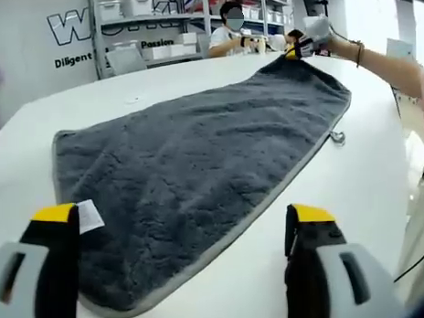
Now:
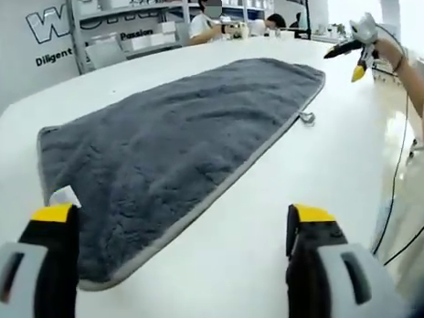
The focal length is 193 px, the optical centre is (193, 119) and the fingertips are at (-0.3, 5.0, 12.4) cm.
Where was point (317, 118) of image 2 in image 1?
[347, 138]
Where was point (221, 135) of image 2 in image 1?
[254, 152]
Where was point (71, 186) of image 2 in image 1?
[93, 200]
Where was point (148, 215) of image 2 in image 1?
[179, 238]
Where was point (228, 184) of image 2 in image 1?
[265, 205]
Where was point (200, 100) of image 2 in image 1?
[229, 113]
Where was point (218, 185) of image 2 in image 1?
[255, 207]
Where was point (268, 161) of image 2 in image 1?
[301, 181]
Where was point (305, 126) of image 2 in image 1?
[335, 146]
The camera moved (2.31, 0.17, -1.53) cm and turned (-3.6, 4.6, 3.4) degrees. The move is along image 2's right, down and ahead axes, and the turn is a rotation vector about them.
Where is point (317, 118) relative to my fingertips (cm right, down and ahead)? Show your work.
In image 1: (347, 138)
Lens distortion: too large to triangulate
Depth by eye ≈ 27.0 cm
Right of the camera ≈ 20.4 cm
Down from the camera ≈ -0.2 cm
From the fingertips = (right, down, depth) - fingertips = (20.4, -0.2, 27.0) - (-0.3, 5.0, 12.4) = (20.7, -5.2, 14.6) cm
Between the fingers? no
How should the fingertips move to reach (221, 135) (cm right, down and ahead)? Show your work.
In image 1: (254, 152)
Lens distortion: too large to triangulate
Depth by eye ≈ 25.3 cm
Right of the camera = (x - centre x) · depth / focal length = (221 - 193) · 25.3 / 193 = 3.7 cm
Down from the camera = (y - centre y) · depth / focal length = (135 - 119) · 25.3 / 193 = 2.1 cm
From the fingertips = (right, down, depth) - fingertips = (3.7, 2.1, 25.3) - (-0.3, 5.0, 12.4) = (4.0, -2.9, 12.9) cm
Between the fingers? no
